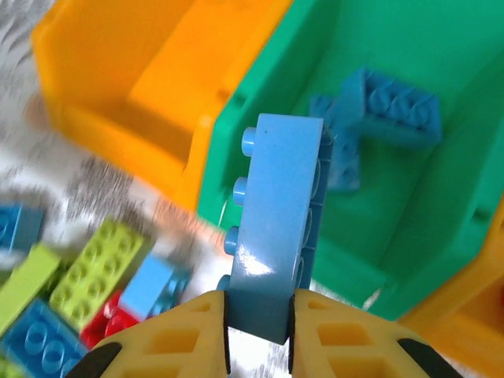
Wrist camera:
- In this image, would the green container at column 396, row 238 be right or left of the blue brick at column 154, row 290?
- right
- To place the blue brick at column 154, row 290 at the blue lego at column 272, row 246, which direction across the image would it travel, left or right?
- right
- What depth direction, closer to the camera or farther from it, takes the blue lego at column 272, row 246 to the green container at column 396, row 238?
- farther
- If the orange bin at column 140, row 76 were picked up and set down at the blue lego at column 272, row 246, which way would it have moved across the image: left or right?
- right
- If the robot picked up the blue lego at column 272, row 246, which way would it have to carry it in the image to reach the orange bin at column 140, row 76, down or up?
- up
